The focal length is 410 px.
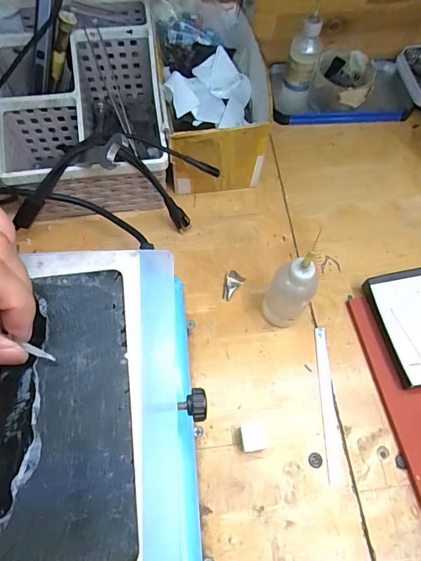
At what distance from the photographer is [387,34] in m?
0.462

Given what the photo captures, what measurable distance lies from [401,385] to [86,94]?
428 mm

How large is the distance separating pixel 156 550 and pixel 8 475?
0.098m

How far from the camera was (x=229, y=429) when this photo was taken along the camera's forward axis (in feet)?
1.093

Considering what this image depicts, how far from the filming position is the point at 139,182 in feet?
1.247

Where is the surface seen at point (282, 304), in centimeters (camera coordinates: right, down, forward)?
(6.0, 2.0, 33.4)

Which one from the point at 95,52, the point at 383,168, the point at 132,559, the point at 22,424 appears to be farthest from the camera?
the point at 383,168

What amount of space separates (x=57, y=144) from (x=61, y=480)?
0.334 meters

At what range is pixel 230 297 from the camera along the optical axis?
38.1 cm

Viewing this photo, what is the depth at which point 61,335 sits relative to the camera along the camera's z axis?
227 millimetres

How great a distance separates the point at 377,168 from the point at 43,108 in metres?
0.347

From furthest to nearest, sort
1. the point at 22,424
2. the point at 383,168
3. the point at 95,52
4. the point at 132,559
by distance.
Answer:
the point at 383,168 > the point at 95,52 > the point at 22,424 > the point at 132,559

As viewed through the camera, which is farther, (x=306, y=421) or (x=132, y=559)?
(x=306, y=421)

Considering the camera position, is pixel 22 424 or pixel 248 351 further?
pixel 248 351

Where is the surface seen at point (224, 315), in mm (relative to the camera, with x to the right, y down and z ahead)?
(13, 33, 376)

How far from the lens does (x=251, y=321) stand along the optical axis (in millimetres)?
373

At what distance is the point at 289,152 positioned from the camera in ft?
1.495

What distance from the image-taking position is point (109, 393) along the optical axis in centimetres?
21.2

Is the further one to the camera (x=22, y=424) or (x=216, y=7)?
(x=216, y=7)

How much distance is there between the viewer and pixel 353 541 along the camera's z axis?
0.299 metres

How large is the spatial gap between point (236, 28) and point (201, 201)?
0.591ft

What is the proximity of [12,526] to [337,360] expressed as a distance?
0.887 ft

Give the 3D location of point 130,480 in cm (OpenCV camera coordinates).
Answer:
(-3.8, 9.6, 19.4)
